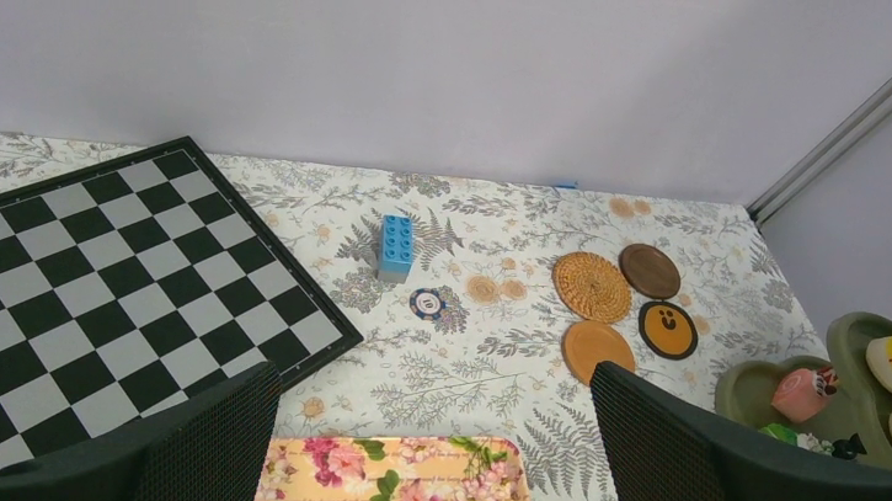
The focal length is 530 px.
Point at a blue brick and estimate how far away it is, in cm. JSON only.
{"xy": [398, 228], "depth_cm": 58.0}
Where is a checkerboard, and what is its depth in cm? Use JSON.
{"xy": [115, 286], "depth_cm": 47.3}
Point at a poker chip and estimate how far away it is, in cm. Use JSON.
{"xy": [426, 302], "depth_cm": 58.4}
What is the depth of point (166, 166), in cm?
56.0
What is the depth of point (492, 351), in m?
0.573
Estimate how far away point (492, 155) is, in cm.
69.7
